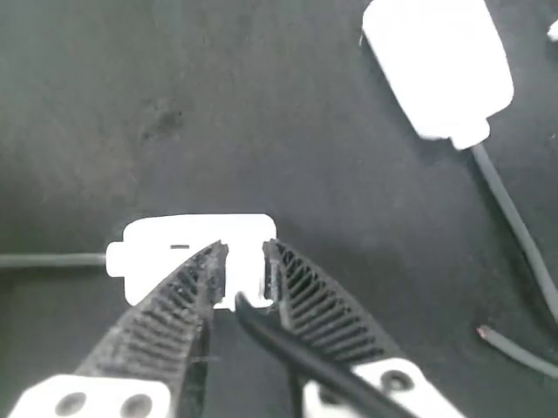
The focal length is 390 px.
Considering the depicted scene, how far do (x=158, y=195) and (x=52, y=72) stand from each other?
5.4 centimetres

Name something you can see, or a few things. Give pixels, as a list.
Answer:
- black wire (296,349)
- cord (514,226)

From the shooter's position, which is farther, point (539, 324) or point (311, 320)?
point (539, 324)

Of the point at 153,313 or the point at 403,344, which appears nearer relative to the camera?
the point at 153,313

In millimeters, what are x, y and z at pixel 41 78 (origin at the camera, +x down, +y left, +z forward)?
(-43, 79, 136)

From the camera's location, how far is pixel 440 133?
0.133m

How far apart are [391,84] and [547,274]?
0.088 meters

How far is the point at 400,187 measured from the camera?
0.139 meters

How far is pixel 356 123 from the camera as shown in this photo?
0.449 feet

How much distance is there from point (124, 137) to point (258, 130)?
0.046 m

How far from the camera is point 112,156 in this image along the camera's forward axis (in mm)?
138

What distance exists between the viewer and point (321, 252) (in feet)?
0.465

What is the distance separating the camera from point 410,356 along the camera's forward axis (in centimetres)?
14.6

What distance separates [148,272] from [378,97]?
0.098 meters

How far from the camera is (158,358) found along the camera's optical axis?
0.274 feet

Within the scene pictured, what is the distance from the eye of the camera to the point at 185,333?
3.55 inches

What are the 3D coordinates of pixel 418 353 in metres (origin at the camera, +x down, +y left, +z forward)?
(0.055, -0.053, 0.145)
